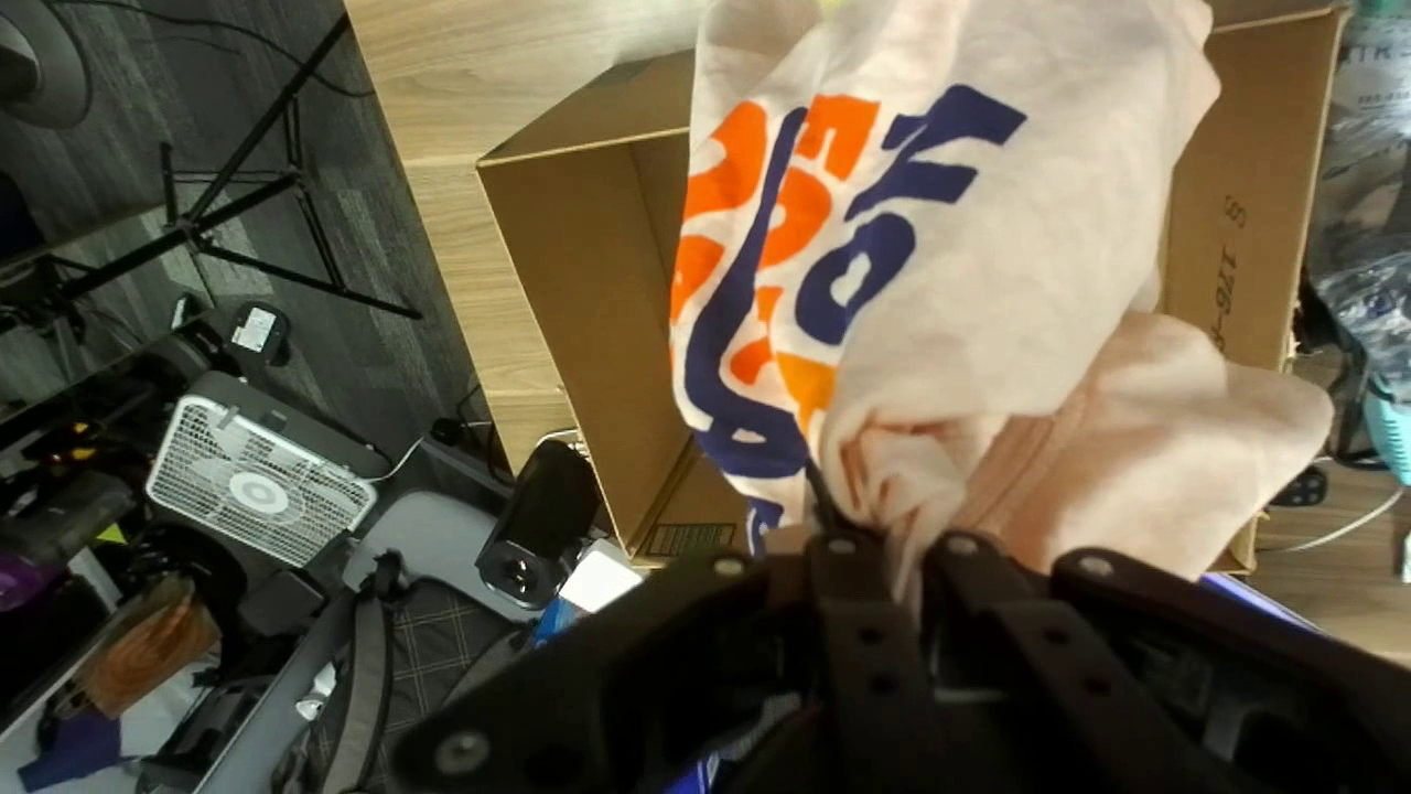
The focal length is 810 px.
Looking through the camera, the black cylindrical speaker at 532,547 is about 0.883 meters away.
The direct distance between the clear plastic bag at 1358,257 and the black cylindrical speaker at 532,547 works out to 0.775 meters.
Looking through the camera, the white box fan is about 2.135 meters away.
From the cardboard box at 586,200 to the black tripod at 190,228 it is 1.123 meters.
